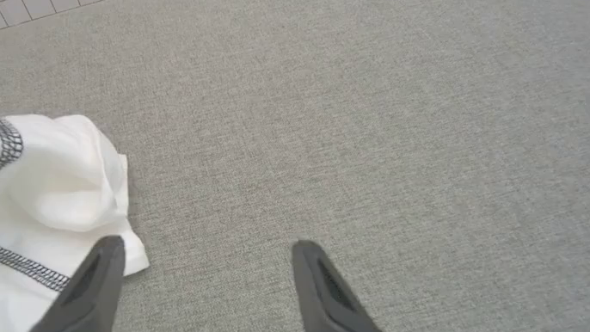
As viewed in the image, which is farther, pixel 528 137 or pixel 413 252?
pixel 528 137

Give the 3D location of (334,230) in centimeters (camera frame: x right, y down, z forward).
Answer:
(1.7, 2.9, 19.4)

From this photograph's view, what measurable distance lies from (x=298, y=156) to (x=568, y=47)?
184 mm

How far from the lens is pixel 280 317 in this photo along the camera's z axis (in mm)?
167

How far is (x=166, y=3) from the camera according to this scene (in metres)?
0.326

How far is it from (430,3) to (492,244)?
7.27 inches

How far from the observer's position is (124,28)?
0.305m

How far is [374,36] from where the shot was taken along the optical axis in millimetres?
291

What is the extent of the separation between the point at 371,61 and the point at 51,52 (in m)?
0.217

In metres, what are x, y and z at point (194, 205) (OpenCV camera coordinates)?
(-0.046, 0.018, 0.197)

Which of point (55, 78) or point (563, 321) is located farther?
point (55, 78)

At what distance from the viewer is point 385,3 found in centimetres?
31.8

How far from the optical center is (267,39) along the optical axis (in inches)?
11.32

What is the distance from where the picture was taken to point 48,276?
0.157m

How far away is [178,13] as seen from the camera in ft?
1.031

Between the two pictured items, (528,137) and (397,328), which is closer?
(397,328)

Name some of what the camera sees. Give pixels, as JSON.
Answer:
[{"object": "hem", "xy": [21, 187]}]

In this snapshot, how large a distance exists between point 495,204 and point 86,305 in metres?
0.189
